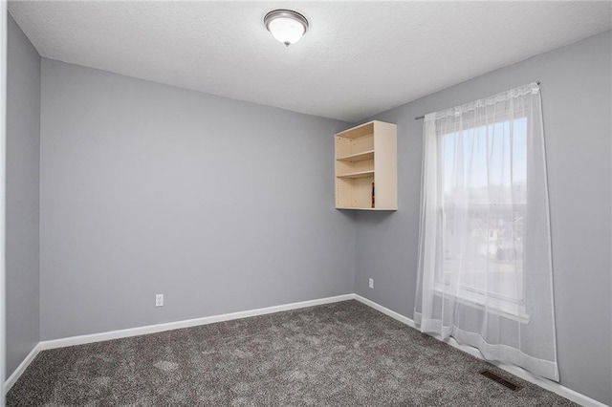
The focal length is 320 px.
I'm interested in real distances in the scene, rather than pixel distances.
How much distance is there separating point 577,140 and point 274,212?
287 centimetres

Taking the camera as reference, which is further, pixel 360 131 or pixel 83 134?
pixel 360 131

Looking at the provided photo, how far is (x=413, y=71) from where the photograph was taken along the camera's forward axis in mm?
2826

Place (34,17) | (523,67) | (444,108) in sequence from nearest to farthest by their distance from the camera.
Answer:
(34,17) → (523,67) → (444,108)

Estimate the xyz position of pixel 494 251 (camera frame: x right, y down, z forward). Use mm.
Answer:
(1575, 403, 2664)

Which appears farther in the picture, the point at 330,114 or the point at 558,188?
the point at 330,114

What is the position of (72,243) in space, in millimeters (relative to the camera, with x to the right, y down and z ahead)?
(-2066, 351, 2822)

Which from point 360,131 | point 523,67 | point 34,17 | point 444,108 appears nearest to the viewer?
point 34,17

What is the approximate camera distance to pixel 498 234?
264cm

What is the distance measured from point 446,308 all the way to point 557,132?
1748 mm

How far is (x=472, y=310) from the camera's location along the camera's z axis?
2.85m

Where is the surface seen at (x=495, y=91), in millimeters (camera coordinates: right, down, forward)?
(1623, -961, 2730)

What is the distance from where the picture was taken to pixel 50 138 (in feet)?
8.96

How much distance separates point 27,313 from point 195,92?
2445 millimetres

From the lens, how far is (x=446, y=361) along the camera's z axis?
8.89 feet

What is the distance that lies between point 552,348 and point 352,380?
146cm

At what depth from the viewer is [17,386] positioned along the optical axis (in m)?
2.20

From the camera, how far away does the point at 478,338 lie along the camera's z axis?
2.77 m

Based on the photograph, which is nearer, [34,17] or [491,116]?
[34,17]

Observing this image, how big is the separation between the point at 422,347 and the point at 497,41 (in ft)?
8.56

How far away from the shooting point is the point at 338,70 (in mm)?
2828

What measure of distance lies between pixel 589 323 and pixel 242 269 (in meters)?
3.05

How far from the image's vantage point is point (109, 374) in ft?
7.90
